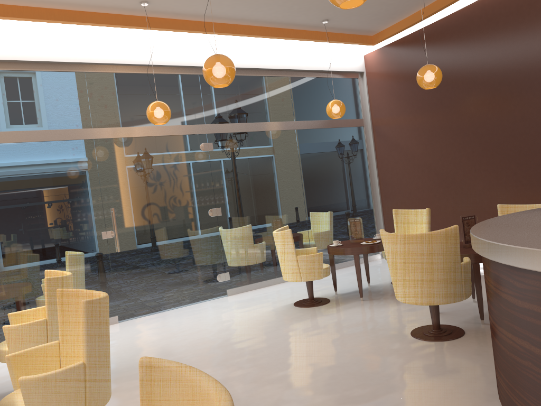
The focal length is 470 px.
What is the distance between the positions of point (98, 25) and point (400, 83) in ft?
16.0

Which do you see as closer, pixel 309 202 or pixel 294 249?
pixel 294 249

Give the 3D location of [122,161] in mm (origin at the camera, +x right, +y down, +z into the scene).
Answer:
(-2043, -572, 6458)

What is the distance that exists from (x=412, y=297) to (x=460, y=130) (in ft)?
12.8

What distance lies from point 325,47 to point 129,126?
12.2ft

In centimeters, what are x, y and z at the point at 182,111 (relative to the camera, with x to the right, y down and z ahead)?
(-131, -136, 693)

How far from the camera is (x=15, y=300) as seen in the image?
5726mm

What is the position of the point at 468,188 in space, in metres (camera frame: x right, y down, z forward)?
(3.00, -0.21, 7.10)

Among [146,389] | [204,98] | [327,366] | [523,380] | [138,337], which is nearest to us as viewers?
[146,389]

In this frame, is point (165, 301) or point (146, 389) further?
point (165, 301)

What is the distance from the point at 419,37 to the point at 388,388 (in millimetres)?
6025

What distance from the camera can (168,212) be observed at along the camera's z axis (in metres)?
6.76

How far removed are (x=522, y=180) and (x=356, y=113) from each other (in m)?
3.28

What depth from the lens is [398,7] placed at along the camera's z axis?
7.00 metres

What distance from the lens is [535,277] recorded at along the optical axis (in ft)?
6.96

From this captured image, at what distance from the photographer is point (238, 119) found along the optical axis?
24.3 ft

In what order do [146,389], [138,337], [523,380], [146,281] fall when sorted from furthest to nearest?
[146,281]
[138,337]
[523,380]
[146,389]

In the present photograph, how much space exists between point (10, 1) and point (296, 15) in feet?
12.0

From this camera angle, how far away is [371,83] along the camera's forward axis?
861cm

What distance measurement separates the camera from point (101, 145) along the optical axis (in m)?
6.33

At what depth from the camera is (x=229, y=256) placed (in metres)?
7.22

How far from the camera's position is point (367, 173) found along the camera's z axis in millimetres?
8740

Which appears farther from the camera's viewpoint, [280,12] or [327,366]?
[280,12]
